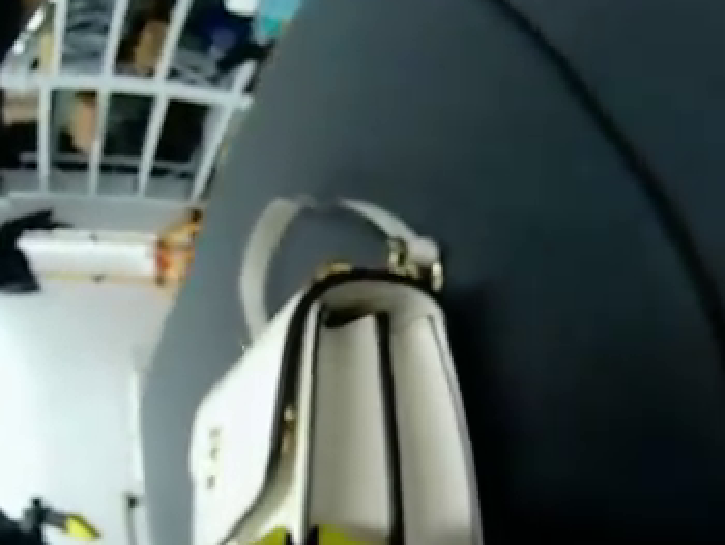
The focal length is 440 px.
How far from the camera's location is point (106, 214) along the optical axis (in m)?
3.239

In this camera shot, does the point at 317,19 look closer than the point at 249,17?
Yes

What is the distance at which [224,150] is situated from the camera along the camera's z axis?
3443 mm

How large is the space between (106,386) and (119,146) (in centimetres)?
229.9

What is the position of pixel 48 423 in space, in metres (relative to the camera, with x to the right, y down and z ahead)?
(-2.070, 0.926, 2.244)

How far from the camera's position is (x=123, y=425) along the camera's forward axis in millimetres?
2504

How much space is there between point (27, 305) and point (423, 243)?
3464 millimetres

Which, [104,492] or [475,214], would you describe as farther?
[104,492]

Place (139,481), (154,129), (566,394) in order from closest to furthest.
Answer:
1. (566,394)
2. (139,481)
3. (154,129)

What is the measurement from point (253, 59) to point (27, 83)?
4.977 feet

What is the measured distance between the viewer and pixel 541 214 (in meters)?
0.131

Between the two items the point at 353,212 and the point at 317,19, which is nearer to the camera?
the point at 353,212

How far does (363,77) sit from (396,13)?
0.140 ft

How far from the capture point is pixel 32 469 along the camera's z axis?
2.024 meters

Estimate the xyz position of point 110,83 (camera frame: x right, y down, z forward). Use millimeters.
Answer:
(-1581, -1351, 2408)

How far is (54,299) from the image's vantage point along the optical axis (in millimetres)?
2717

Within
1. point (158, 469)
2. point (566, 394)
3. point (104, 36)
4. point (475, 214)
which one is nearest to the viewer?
point (566, 394)

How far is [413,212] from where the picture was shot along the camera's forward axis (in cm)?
18.4

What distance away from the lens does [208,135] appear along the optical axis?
3.303 metres

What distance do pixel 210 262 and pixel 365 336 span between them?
1.205 ft

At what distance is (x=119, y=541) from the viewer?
206.4cm

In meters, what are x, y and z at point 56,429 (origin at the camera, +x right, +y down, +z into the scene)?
(-2.006, 0.967, 2.250)

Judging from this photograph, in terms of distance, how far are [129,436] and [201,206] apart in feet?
6.799
